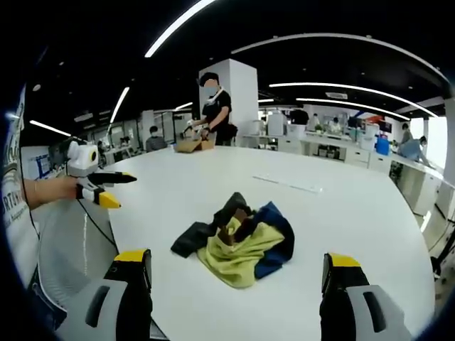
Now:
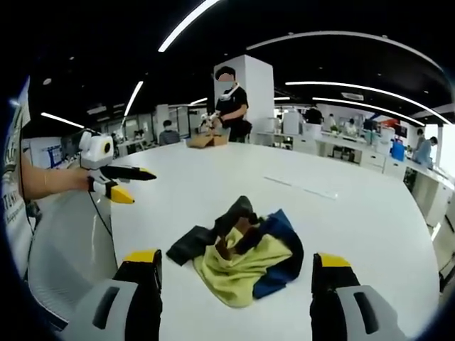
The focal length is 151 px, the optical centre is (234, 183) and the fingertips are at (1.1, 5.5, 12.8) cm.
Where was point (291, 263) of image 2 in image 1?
[285, 246]
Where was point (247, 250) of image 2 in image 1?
[244, 238]
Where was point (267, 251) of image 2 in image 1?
[262, 236]
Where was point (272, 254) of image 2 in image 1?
[267, 239]
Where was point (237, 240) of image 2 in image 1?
[237, 228]
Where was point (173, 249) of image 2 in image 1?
[176, 244]
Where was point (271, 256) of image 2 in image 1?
[266, 240]
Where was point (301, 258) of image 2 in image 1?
[292, 241]
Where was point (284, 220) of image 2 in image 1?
[275, 210]
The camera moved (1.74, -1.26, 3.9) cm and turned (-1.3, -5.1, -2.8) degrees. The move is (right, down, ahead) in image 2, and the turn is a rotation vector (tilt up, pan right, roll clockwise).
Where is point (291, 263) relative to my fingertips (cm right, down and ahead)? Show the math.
In image 1: (285, 246)
Lens distortion: too large to triangulate
Depth by eye ≈ 20.3 cm
Right of the camera ≈ 9.0 cm
Down from the camera ≈ 12.7 cm
From the fingertips = (right, down, depth) - fingertips = (9.0, 12.7, 20.3) - (1.1, 5.5, 12.8) = (7.9, 7.2, 7.5) cm
Would the fingertips close on that exact spot? no
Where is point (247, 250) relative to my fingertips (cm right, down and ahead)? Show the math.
In image 1: (244, 238)
Lens distortion: too large to triangulate
Depth by eye ≈ 23.3 cm
Right of the camera ≈ 2.0 cm
Down from the camera ≈ 11.1 cm
From the fingertips = (right, down, depth) - fingertips = (2.0, 11.1, 23.3) - (1.1, 5.5, 12.8) = (0.9, 5.6, 10.5) cm
Would the fingertips close on that exact spot? no
